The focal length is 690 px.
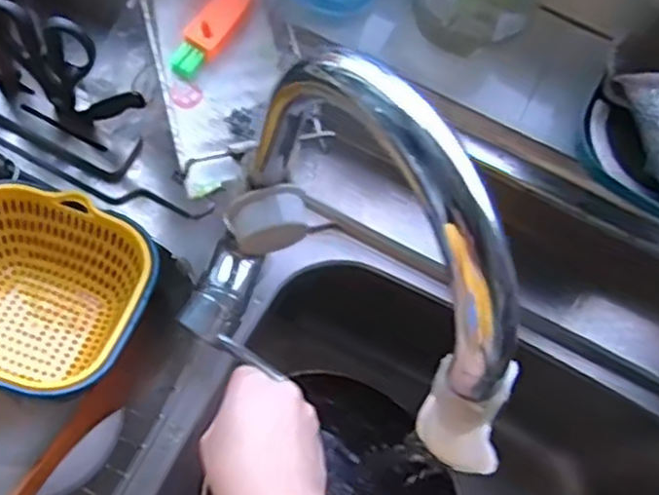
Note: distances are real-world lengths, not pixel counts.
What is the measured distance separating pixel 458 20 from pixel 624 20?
0.12m

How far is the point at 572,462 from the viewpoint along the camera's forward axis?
29.42 inches

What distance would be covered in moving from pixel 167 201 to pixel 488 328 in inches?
14.75

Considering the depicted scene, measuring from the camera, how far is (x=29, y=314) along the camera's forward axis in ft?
1.79

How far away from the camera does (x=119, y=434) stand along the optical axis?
0.57m

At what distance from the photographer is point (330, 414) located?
0.67 metres

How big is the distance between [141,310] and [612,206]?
1.271ft

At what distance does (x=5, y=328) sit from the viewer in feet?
1.75

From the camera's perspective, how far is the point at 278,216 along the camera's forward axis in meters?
0.44

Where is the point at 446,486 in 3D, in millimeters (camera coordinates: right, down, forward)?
(103, 228, 673)

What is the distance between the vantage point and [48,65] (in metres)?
0.53

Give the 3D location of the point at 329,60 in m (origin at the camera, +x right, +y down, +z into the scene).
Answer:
(-0.005, -0.084, 0.335)

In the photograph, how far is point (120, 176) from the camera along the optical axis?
604 mm

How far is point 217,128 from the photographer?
51.7cm

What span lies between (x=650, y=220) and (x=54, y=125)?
19.91 inches

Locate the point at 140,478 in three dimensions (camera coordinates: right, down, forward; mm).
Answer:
(-149, 182, 509)
